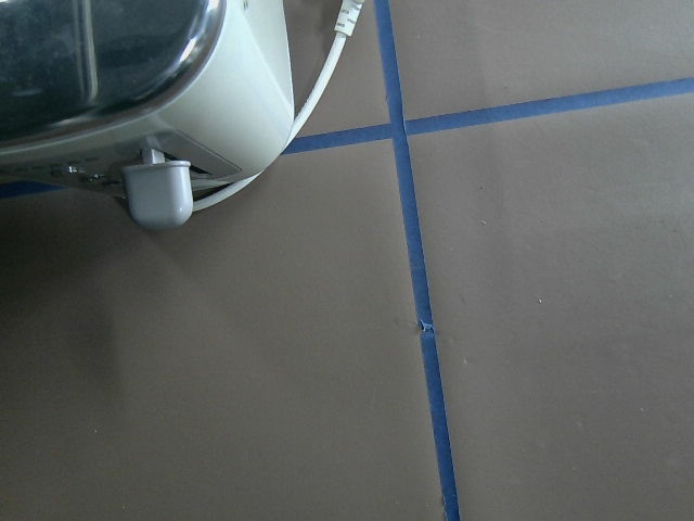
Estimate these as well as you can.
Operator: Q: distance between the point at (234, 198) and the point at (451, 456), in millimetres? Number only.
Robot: 228
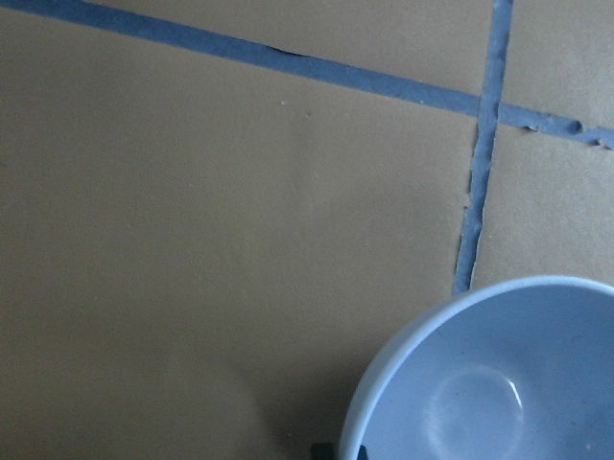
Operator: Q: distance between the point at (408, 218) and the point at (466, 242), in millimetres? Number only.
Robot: 30
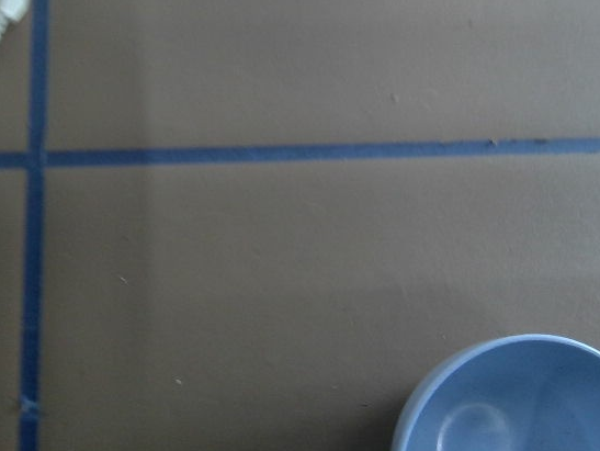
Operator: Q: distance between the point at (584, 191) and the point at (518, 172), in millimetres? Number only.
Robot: 43
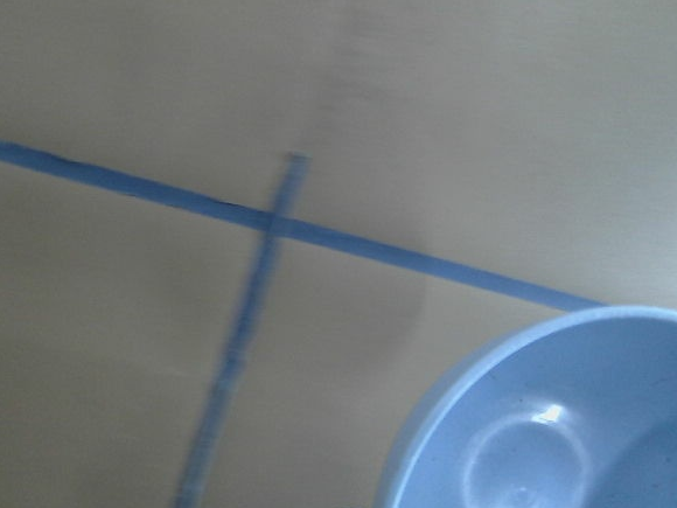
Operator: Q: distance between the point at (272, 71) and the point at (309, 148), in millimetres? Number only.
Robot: 43
